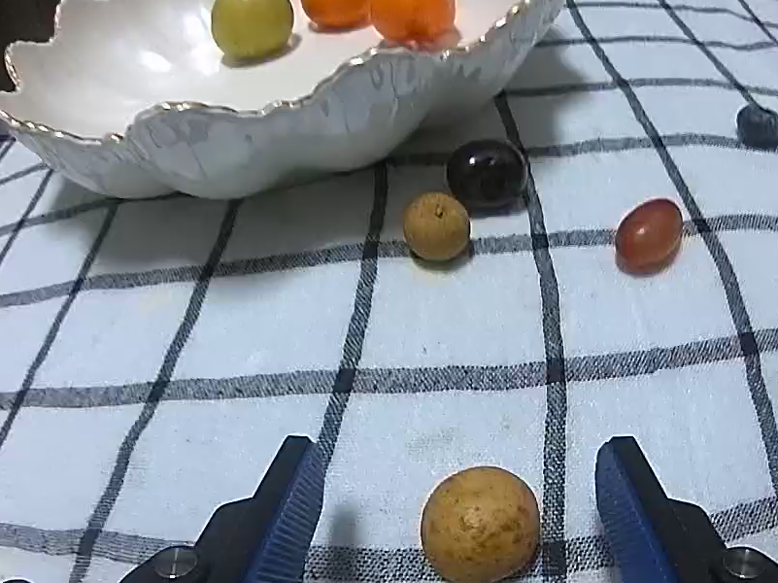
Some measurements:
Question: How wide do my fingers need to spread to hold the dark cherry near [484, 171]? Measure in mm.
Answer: ~28 millimeters

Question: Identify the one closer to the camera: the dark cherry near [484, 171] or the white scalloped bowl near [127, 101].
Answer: The dark cherry

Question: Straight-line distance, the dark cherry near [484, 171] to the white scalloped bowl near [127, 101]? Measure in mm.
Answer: ~216 millimeters

